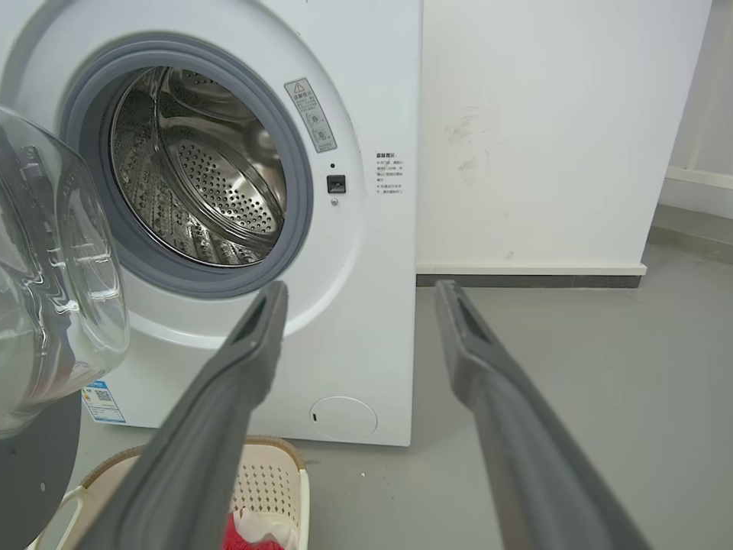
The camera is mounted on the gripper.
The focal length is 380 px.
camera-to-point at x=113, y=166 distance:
54.8 centimetres.
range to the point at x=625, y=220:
102.4 centimetres.
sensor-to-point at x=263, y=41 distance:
39.2 centimetres.
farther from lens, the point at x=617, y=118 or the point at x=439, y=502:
The point at x=617, y=118.
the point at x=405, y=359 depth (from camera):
55.7 centimetres.
